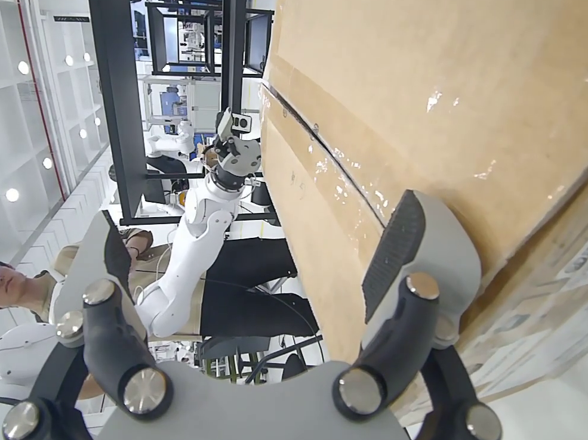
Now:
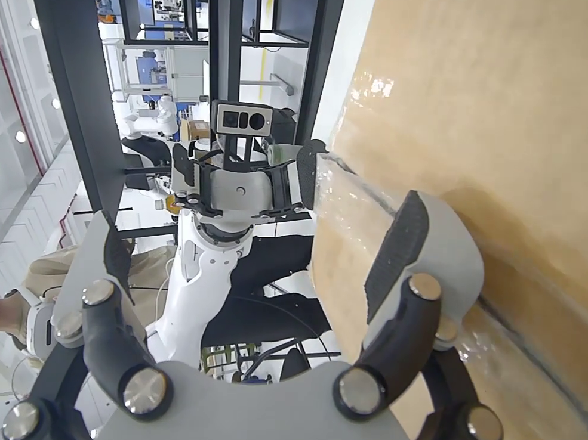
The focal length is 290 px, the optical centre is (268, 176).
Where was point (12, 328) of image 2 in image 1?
[36, 304]
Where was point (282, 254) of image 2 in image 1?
[280, 252]
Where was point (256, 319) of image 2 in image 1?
[254, 308]
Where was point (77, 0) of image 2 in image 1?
[122, 34]
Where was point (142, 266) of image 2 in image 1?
[155, 258]
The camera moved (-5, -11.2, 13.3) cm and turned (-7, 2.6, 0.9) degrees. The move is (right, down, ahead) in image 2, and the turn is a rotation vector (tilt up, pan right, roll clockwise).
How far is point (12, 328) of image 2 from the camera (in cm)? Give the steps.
Match in image 1: (36, 304)
Lens distortion: too large to triangulate
Depth by eye ≈ 81.8 cm
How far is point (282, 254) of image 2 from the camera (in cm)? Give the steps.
Match in image 1: (280, 252)
Lens distortion: small
Without the rotation = (280, 252) rotated by (7, -2.6, -0.9) degrees = (268, 215)
Parallax in y = 215 − 254 = -39 px
Pixels from centre = 215 − 176 = 39 px
Depth = (focal length × move down − pixels from centre × move ahead) / parallax = (290 × (-11.2) − 39 × 13.3) / (-39) = (-3248 − 518.7) / (-39) = -3766.7 / (-39) = 96.6 cm
